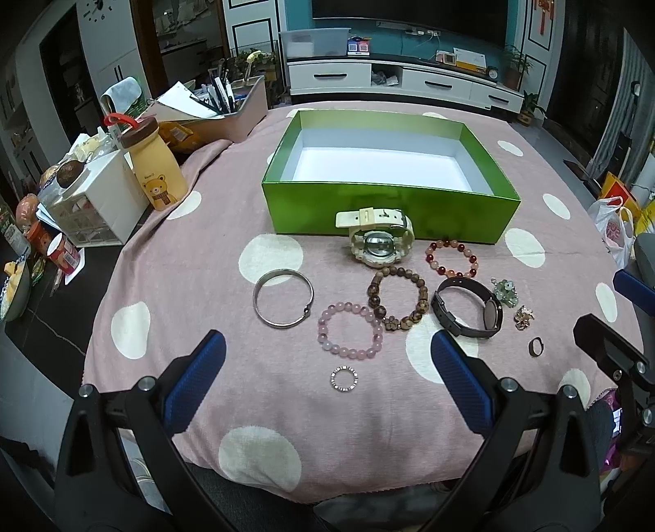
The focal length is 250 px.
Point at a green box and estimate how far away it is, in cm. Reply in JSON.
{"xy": [405, 156], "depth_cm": 37.9}
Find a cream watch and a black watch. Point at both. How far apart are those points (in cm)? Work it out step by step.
Cream watch: at (380, 235), depth ~ 25.8 cm
Black watch: at (492, 314), depth ~ 19.5 cm
Gap in the image plane ~ 12.5 cm
Depth gap = 25.8 - 19.5 = 6.3 cm
Total distance = sqrt(gap in the image plane**2 + depth gap**2) = sqrt(12.5**2 + 6.3**2) = 14.0 cm
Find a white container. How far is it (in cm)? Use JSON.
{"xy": [112, 217], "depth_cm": 26.5}
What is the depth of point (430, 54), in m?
1.460
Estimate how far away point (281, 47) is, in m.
1.339
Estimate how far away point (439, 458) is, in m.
0.140
